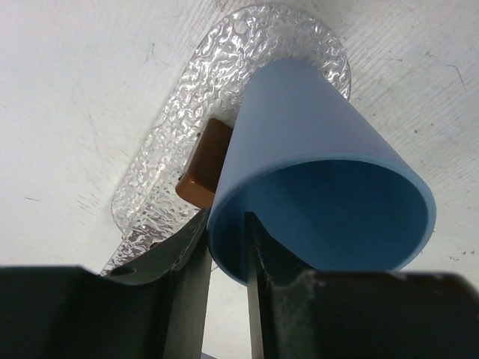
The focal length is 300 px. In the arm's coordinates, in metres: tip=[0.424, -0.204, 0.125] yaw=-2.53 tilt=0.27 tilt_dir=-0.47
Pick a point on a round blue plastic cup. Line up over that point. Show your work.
Round blue plastic cup: pixel (322, 172)
Where the gripper would land: (228, 216)
Error right in the picture ≈ 0.051 m
Error up in the picture ≈ -0.002 m
Picture right, in the arm's axes = (cos(yaw), sin(yaw)) = (cos(-2.53), sin(-2.53)) = (-0.819, -0.574)
Picture up, in the arm's axes = (-sin(yaw), cos(yaw)) = (0.574, -0.819)
Move = error right × picture right + error up × picture up = 0.051 × (-0.819, -0.574) + (-0.002) × (0.574, -0.819) = (-0.043, -0.028) m
Target = tip + move = (0.424, -0.204) + (-0.043, -0.028) = (0.381, -0.232) m
Distance to move = √((-0.043)² + (-0.028)²) = 0.051 m
Already lined up (within 0.02 m)? 0.051 ≥ 0.02, so no
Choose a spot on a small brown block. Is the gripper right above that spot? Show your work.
Small brown block: pixel (203, 168)
Where the gripper would land: (228, 216)
Error right in the picture ≈ -0.023 m
Error up in the picture ≈ 0.000 m
Picture right, in the arm's axes = (cos(yaw), sin(yaw)) = (cos(-2.53), sin(-2.53)) = (-0.819, -0.574)
Picture up, in the arm's axes = (-sin(yaw), cos(yaw)) = (0.574, -0.819)
Move = error right × picture right + error up × picture up = -0.023 × (-0.819, -0.574) + 0.000 × (0.574, -0.819) = (0.019, 0.013) m
Target = tip + move = (0.424, -0.204) + (0.019, 0.013) = (0.443, -0.191) m
Distance to move = √(0.019² + 0.013²) = 0.023 m
Lined up (within 0.02 m)? 0.023 ≥ 0.02, so no
